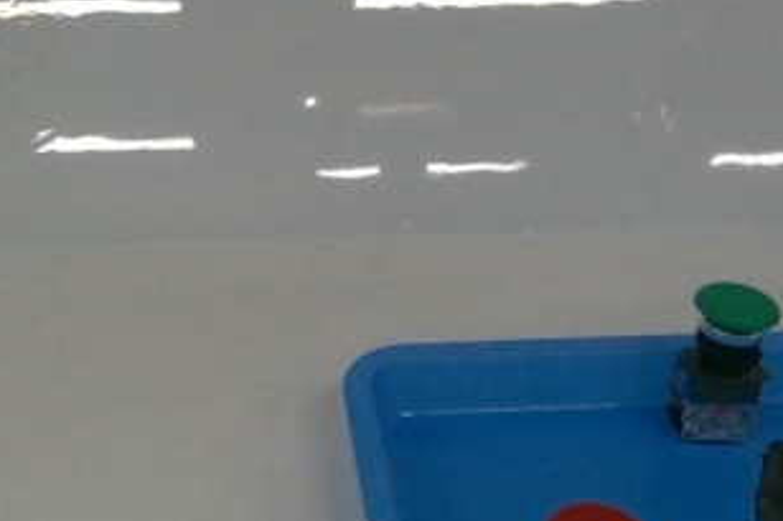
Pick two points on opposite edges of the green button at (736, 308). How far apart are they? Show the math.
Real size ≈ 3.9 cm
Edge pixels: (697, 308), (779, 308)
Size in pixels = 779 - 697 = 82 px
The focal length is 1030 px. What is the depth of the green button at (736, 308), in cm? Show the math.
Distance from the camera = focal length · real size / size in pixels = 1030 · 3.9 / 82 = 49.0 cm
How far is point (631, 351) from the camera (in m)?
0.535
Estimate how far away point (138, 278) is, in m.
0.672
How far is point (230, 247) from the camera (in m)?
0.705
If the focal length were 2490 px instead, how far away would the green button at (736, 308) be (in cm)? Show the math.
Distance from the camera = focal length · real size / size in pixels = 2490 · 3.9 / 82 = 118.4 cm
